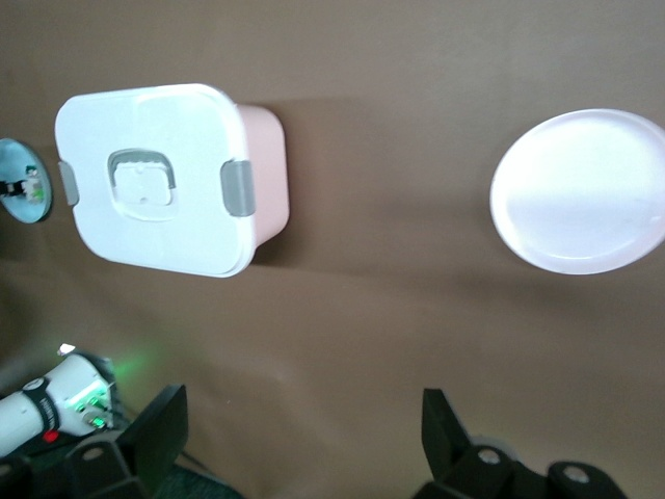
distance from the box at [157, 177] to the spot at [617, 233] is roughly 56.1 cm
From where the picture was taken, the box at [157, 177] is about 52.1 cm away.
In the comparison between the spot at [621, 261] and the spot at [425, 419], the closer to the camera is the spot at [425, 419].
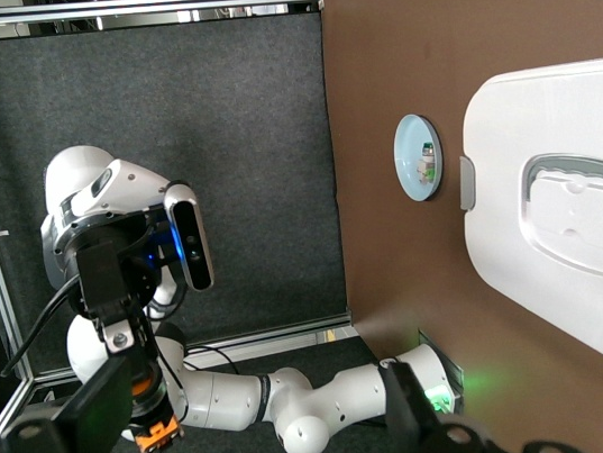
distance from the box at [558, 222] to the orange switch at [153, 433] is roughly 39.5 cm
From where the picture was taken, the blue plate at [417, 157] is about 91.9 cm away.
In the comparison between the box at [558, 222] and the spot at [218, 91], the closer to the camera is the box at [558, 222].
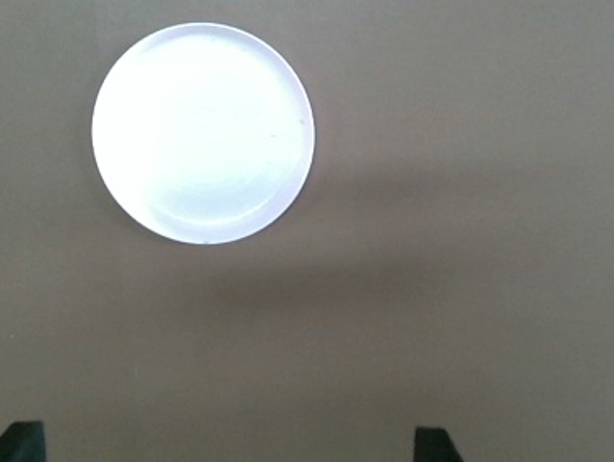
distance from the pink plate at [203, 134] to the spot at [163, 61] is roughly 6.9 cm
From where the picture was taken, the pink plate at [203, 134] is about 53.4 cm away.
